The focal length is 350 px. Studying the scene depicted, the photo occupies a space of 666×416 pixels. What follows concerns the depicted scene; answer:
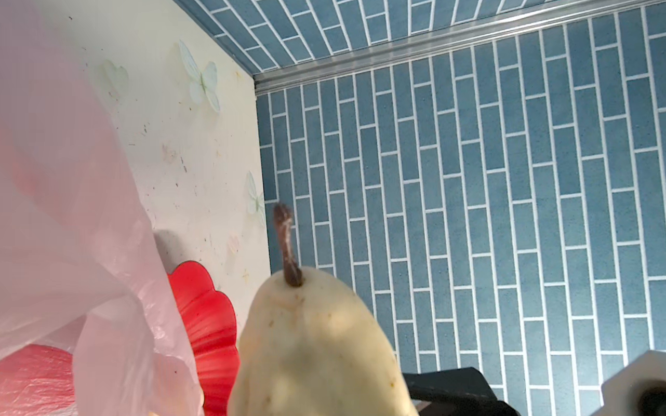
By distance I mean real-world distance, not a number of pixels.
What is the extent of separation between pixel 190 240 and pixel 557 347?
2.317ft

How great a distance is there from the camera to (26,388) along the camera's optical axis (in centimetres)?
20.8

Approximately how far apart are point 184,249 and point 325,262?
39.1 cm

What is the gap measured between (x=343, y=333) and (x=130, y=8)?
0.495 m

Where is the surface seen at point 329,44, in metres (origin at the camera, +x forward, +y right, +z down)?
(0.759, -0.011, -0.313)

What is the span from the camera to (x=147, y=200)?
414mm

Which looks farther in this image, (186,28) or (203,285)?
(186,28)

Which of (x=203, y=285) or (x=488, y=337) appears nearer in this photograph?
(x=203, y=285)

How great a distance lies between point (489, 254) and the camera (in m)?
0.730

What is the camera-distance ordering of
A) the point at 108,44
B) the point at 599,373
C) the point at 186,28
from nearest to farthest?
the point at 108,44 → the point at 186,28 → the point at 599,373

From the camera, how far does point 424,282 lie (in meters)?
0.754

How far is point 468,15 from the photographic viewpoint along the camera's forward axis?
72.8cm

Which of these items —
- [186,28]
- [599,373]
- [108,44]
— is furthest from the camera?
[599,373]

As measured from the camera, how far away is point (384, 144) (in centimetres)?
79.5

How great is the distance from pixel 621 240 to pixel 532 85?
1.055 feet

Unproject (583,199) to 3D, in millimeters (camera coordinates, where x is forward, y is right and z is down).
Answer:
(700, 477, -11)

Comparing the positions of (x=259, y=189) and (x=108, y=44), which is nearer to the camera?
(x=108, y=44)

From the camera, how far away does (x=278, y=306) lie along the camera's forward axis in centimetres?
8.6

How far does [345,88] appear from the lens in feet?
2.704

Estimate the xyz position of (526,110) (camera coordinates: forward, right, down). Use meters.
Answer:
(0.735, 0.383, -0.177)

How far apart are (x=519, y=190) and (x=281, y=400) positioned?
2.487 feet

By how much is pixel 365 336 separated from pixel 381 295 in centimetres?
71.0

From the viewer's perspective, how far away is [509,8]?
2.367ft
